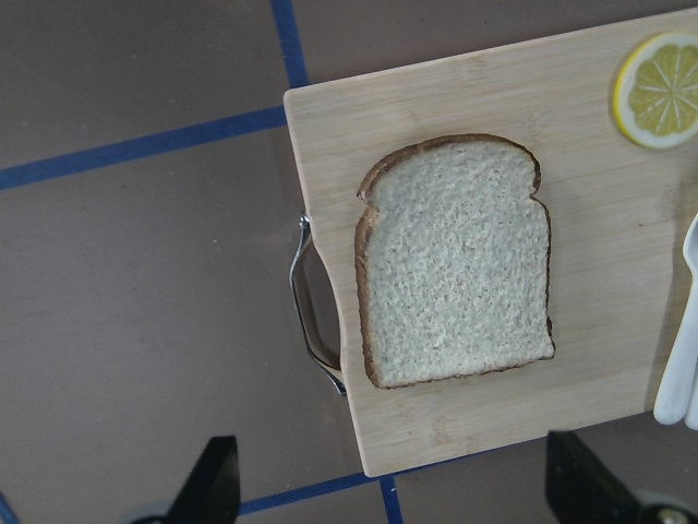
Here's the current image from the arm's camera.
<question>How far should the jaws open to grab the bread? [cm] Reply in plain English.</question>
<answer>The true width of the bread is 10.4 centimetres.</answer>
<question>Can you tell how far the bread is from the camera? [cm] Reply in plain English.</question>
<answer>The camera is separated from the bread by 26.8 centimetres.</answer>
